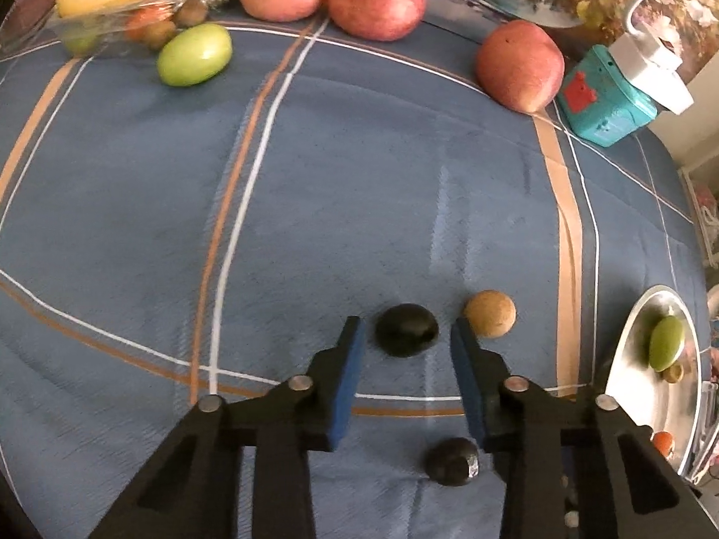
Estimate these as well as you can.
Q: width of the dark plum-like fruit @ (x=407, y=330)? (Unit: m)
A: 0.029 meters
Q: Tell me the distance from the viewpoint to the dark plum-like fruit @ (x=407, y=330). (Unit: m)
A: 0.124 meters
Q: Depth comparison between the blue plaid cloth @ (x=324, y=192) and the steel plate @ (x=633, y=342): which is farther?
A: the steel plate
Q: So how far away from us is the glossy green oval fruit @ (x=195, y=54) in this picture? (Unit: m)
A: 0.122 meters
